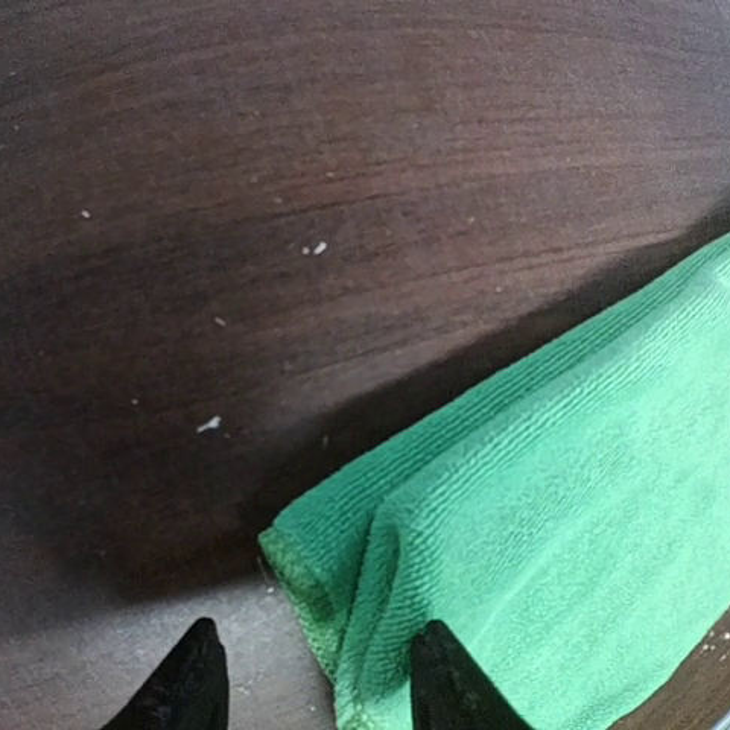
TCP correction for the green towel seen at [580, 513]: right 7.2 cm, up 0.1 cm
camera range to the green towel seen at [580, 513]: 12.6 cm
